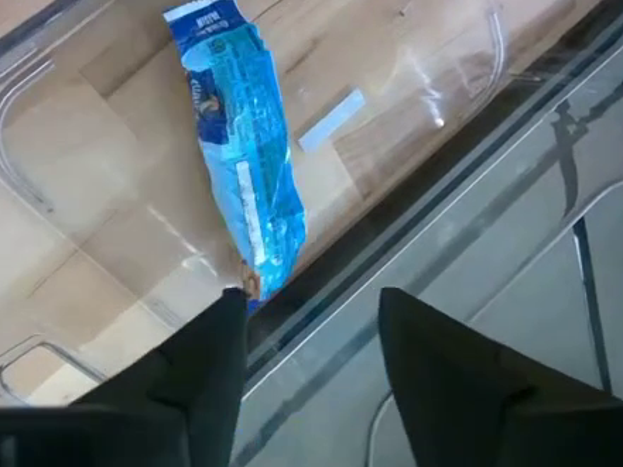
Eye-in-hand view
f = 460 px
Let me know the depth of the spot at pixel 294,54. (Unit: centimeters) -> 19.4
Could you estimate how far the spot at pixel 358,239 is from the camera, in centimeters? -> 24.5
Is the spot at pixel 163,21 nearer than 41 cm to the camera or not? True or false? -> true
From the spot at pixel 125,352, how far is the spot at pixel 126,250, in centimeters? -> 5.1
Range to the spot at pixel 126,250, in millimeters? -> 187
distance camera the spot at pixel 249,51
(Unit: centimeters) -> 15.8
